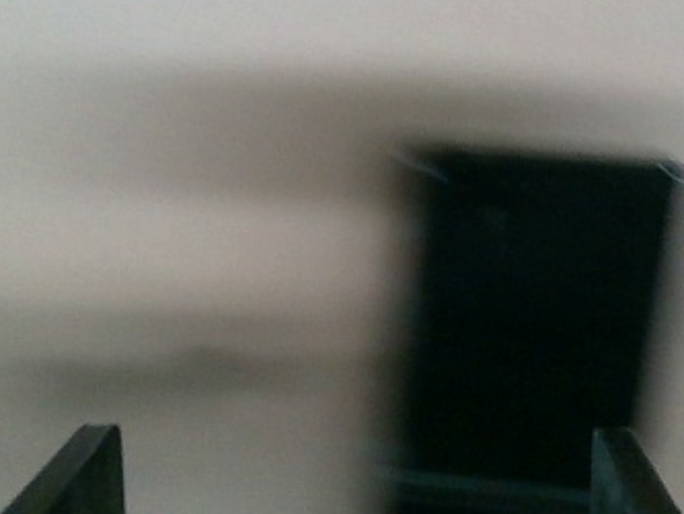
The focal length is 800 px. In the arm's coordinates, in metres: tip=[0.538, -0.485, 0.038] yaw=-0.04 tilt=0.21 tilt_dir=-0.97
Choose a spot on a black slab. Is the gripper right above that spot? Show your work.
Black slab: pixel (537, 344)
Where the gripper would land: (345, 322)
Error right in the picture ≈ 0.052 m
Error up in the picture ≈ -0.007 m
Picture right, in the arm's axes = (cos(yaw), sin(yaw)) = (cos(-0.04), sin(-0.04)) = (0.999, -0.040)
Picture up, in the arm's axes = (-sin(yaw), cos(yaw)) = (0.040, 0.999)
Move = error right × picture right + error up × picture up = 0.052 × (0.999, -0.040) + (-0.007) × (0.040, 0.999) = (0.052, -0.009) m
Goal = tip + move = (0.538, -0.485) + (0.052, -0.009) = (0.590, -0.494) m
Length of the move = √(0.052² + (-0.009)²) = 0.053 m
Lined up (within 0.02 m)? 0.053 ≥ 0.02, so no
